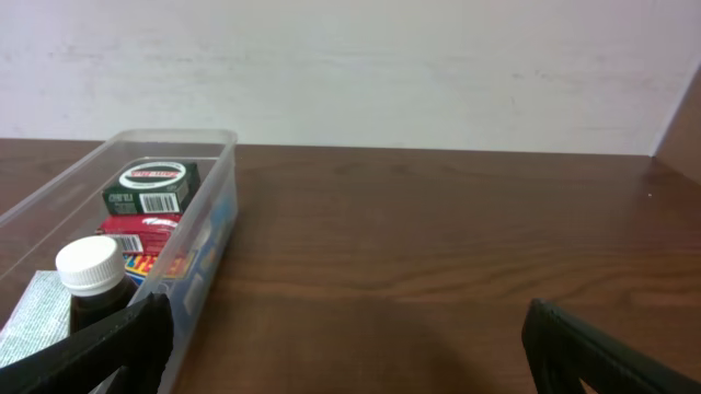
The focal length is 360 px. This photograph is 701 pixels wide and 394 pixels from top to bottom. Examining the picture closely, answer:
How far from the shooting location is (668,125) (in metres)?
0.596

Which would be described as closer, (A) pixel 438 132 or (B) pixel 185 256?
(B) pixel 185 256

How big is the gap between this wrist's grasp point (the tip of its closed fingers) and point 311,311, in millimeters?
230

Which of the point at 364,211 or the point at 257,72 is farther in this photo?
the point at 257,72

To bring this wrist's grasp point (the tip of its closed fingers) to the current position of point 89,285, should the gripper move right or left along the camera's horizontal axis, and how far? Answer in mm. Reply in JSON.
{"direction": "left", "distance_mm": 137}

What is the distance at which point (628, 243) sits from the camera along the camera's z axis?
1.349 ft

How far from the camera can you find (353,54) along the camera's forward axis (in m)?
0.531

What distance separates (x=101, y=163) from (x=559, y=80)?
629 millimetres

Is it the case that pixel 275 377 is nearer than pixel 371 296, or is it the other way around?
pixel 275 377

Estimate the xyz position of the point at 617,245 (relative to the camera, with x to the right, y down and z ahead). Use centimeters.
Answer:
(31.3, 5.8, 40.8)

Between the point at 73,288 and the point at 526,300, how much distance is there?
0.348m

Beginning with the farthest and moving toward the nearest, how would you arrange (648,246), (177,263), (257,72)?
(257,72) → (648,246) → (177,263)

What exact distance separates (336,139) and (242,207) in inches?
8.87

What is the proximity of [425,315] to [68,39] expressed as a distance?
2.059 feet

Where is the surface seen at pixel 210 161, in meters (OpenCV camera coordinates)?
(-0.151, -0.038, 0.392)

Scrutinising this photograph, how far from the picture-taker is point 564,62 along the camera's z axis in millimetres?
540

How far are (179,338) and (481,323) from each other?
0.245m

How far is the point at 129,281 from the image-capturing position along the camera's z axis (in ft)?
0.689

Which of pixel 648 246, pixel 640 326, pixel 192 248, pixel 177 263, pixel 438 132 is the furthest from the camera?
pixel 438 132

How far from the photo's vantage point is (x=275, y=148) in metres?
0.610

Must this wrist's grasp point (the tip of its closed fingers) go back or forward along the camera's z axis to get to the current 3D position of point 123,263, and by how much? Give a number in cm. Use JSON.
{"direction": "forward", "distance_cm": 10.9}

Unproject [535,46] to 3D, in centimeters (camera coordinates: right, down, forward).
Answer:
(28.1, -22.3, 52.7)

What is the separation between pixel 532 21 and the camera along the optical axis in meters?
0.509

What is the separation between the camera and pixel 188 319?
27.9 centimetres

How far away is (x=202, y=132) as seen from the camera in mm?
397

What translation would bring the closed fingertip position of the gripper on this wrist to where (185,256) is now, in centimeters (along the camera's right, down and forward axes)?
(-11.9, 1.0, 16.7)

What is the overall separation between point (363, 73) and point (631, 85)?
42.9cm
